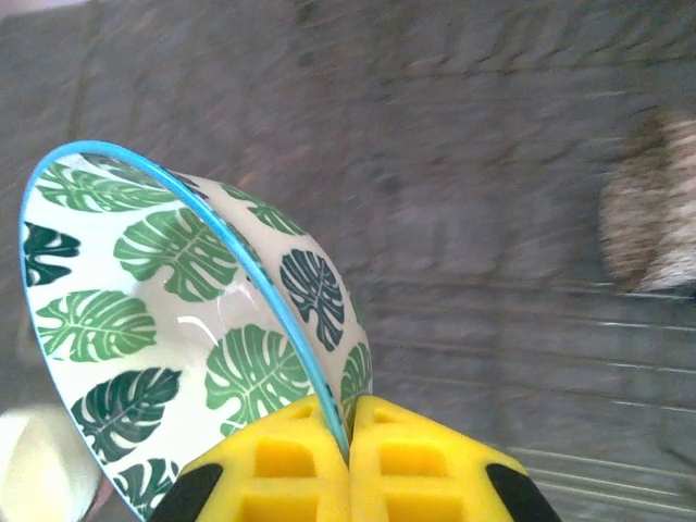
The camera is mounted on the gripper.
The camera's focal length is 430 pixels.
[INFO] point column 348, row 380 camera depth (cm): 8
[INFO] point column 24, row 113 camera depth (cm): 57
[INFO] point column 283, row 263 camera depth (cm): 8
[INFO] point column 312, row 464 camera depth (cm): 7
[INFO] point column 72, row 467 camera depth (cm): 35
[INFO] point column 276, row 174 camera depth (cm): 45
